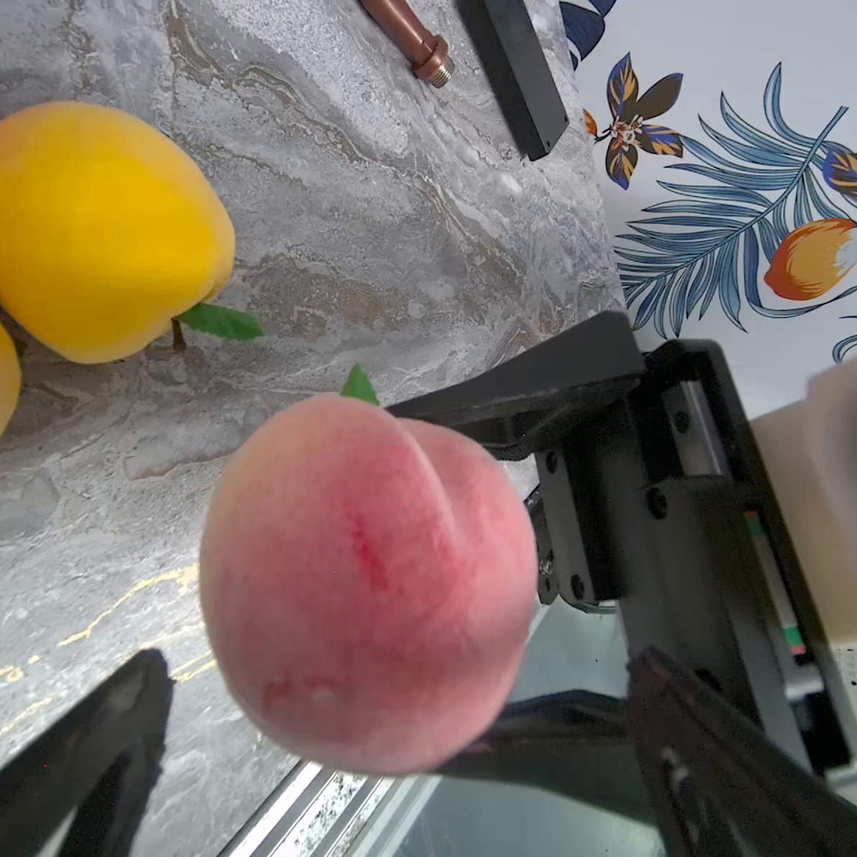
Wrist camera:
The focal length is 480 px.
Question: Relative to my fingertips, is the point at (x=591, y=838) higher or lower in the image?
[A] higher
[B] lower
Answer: B

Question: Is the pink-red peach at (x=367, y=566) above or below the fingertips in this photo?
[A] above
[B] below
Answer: A

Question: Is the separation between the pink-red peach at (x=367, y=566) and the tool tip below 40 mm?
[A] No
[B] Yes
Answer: B

